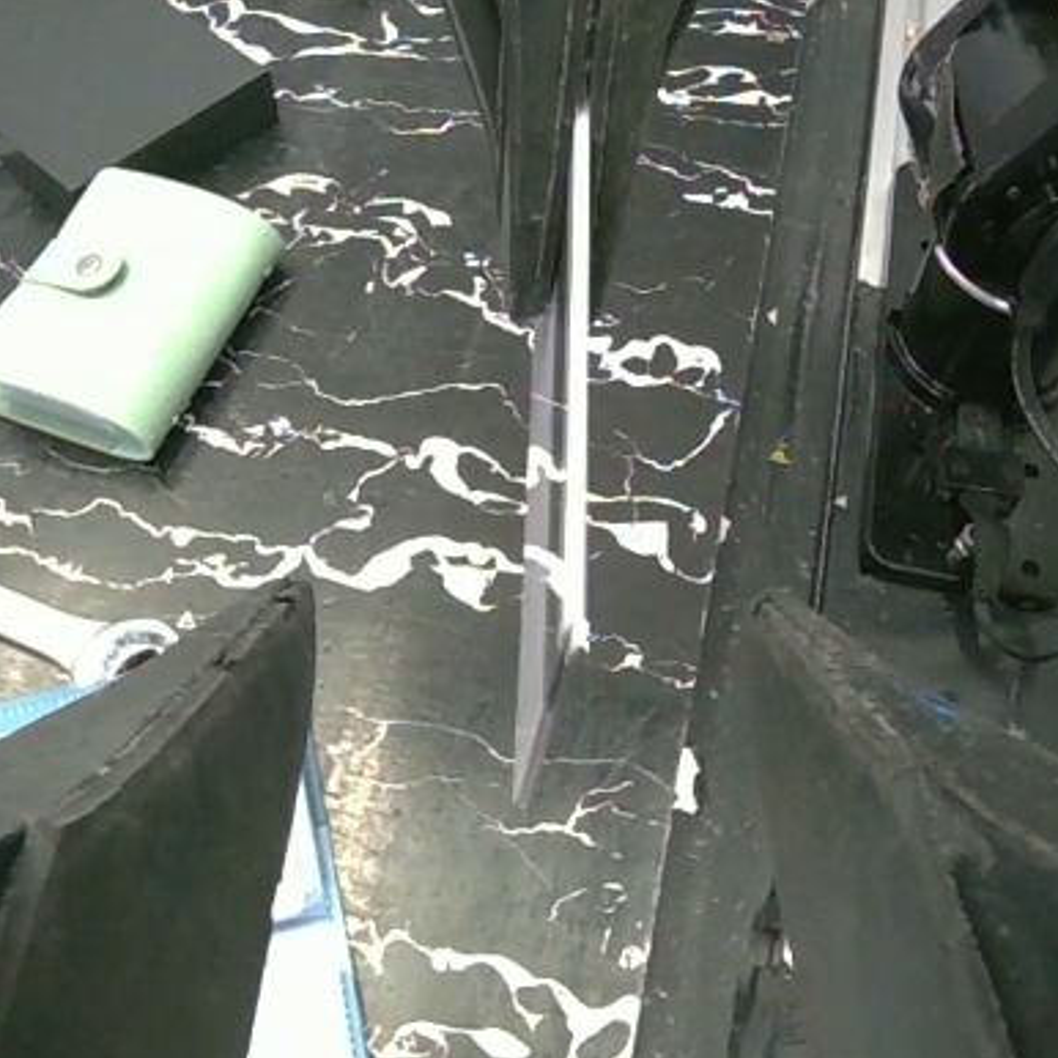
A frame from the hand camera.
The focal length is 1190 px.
The true length of the card holder, not its pixel size, is 4 in.
The breadth of the card holder is about 3 in.
